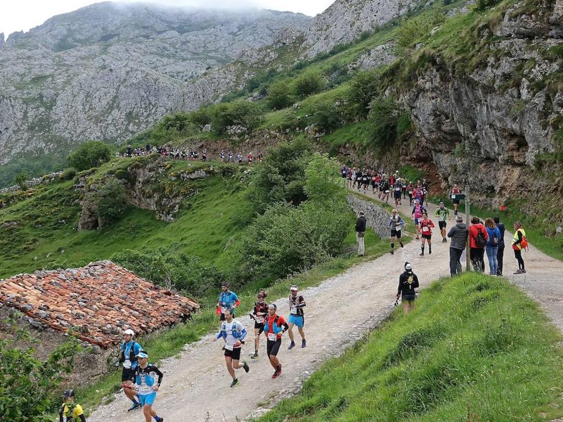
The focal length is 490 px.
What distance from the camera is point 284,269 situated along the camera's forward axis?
1123 inches

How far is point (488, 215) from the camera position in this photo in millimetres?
29921

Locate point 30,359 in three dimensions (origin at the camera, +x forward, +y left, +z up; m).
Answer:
(7.08, 3.70, -2.19)

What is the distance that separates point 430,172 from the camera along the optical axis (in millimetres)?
41320

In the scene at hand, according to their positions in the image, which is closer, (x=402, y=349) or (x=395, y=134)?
(x=402, y=349)

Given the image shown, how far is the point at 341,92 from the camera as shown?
228 ft

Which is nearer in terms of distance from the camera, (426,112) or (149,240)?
(426,112)

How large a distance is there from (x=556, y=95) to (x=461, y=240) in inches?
550

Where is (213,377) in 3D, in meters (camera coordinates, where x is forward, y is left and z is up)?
(14.39, 2.04, -4.98)

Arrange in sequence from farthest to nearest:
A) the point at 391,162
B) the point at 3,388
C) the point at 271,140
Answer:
the point at 271,140
the point at 391,162
the point at 3,388

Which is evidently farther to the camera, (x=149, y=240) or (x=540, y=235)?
(x=149, y=240)

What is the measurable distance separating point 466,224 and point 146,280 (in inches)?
654

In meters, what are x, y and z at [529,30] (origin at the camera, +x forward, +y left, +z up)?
(27.77, -14.00, 10.18)

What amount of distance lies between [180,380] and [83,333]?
429 centimetres

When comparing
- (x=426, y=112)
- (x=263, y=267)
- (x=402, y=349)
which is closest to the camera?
(x=402, y=349)

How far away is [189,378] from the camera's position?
14.7 metres

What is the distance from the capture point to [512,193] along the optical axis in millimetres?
28150

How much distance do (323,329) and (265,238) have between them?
47.6 ft

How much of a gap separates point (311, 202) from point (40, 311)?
21210 millimetres

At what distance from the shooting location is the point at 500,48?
29.4 m

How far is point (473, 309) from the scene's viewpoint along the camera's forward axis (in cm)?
1102

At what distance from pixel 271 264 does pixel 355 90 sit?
3723 centimetres

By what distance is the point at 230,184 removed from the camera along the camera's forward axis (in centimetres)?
5727
